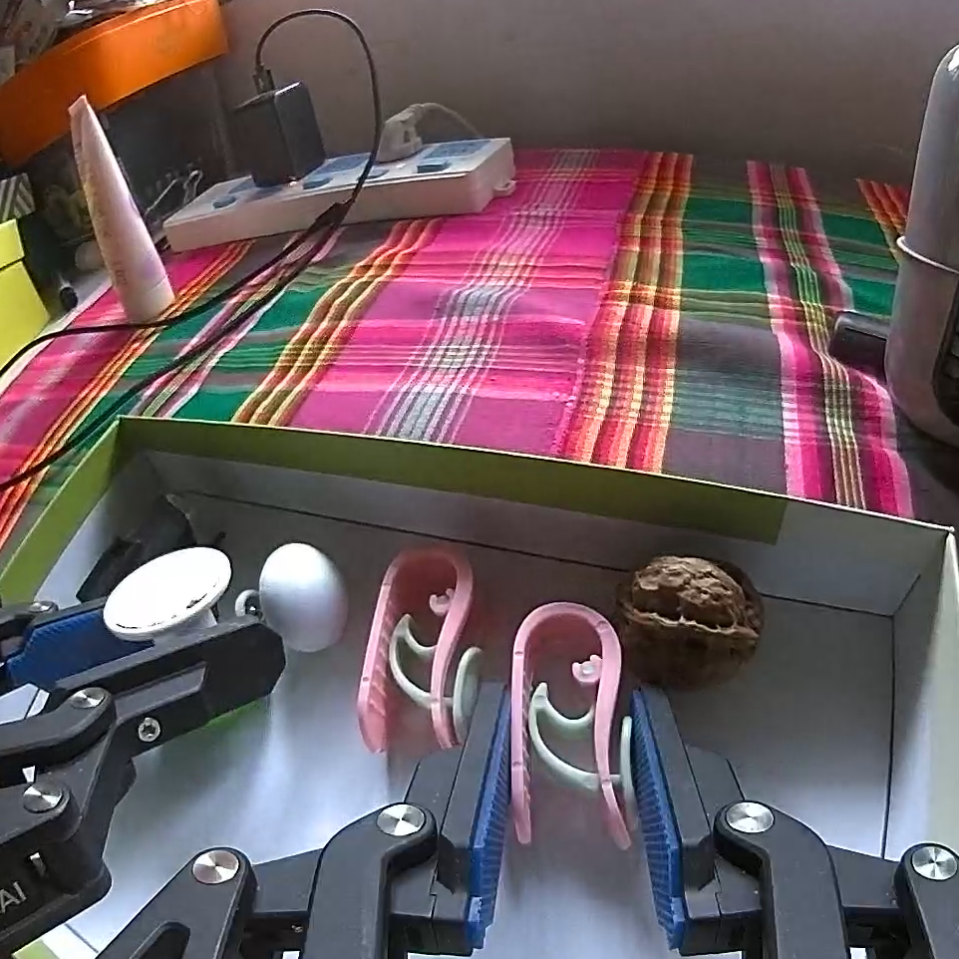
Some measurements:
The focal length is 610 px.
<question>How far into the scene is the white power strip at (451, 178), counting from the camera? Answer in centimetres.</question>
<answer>28.7</answer>
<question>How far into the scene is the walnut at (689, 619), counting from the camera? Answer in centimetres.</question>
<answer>11.6</answer>
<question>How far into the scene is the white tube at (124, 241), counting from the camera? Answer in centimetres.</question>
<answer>24.2</answer>
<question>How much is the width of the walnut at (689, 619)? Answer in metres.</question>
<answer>0.030</answer>
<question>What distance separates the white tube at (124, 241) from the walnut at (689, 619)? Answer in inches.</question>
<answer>13.7</answer>
